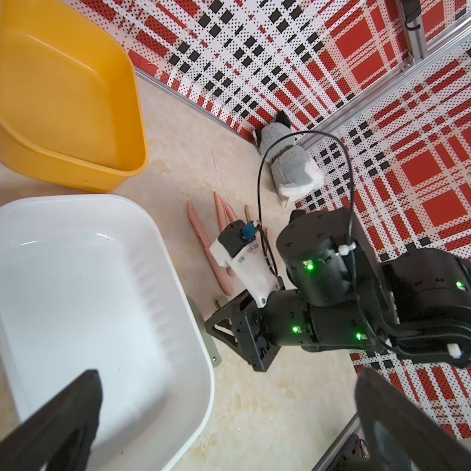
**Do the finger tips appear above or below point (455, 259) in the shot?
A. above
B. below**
B

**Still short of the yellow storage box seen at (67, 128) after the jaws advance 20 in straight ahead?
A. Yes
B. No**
B

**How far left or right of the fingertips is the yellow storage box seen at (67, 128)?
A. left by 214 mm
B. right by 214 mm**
A

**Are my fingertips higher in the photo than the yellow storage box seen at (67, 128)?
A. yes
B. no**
B

